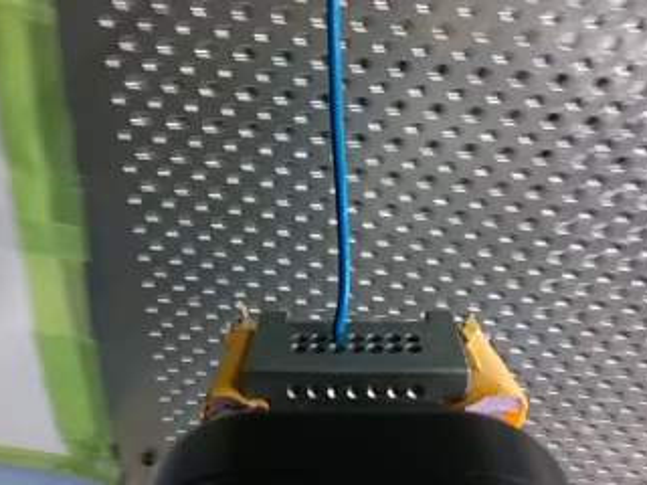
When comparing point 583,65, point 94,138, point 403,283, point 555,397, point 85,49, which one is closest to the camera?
point 583,65

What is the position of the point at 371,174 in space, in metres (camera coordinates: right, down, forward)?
(0.027, -0.038, 0.344)

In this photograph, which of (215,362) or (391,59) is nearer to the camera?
(391,59)

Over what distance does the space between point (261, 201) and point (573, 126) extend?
17.6 cm

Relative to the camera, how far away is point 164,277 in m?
0.397

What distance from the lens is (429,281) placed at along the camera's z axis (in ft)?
1.226

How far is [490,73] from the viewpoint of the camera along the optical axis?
0.310 meters

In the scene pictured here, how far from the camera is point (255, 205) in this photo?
36.3cm

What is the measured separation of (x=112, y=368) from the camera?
44.4 cm

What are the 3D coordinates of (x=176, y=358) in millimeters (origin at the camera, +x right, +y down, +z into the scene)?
(-103, 82, 430)

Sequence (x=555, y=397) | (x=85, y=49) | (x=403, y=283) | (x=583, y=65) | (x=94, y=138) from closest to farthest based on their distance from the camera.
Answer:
(x=583, y=65) → (x=85, y=49) → (x=94, y=138) → (x=403, y=283) → (x=555, y=397)

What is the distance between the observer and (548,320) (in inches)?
14.82

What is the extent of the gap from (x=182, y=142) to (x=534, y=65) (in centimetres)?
19.3

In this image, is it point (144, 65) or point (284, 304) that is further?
point (284, 304)

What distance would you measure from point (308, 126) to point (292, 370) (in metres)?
0.240

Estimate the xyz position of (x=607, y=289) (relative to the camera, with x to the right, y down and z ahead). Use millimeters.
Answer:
(171, 29, 361)

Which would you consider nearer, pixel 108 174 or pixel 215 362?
pixel 108 174

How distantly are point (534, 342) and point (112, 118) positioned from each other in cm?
29.0

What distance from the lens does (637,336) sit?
37.4 cm

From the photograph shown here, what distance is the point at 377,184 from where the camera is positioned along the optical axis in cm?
34.7

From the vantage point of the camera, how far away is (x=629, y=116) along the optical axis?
1.018 ft

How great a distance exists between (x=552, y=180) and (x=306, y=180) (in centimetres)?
13.8

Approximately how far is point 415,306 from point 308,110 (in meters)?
0.141
